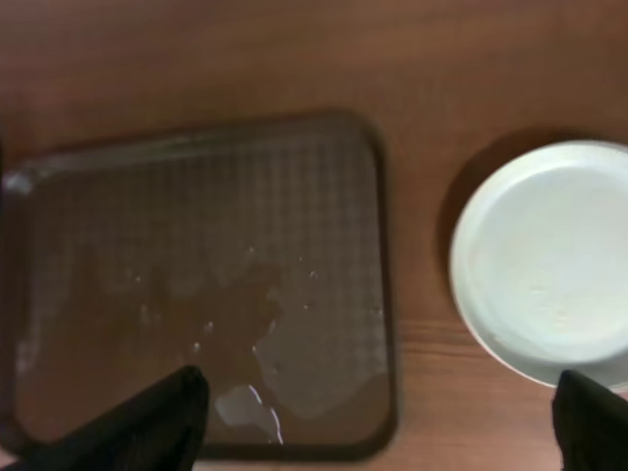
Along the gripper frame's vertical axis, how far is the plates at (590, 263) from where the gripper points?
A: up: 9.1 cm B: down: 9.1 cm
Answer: B
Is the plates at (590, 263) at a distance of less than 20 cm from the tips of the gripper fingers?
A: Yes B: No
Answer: B
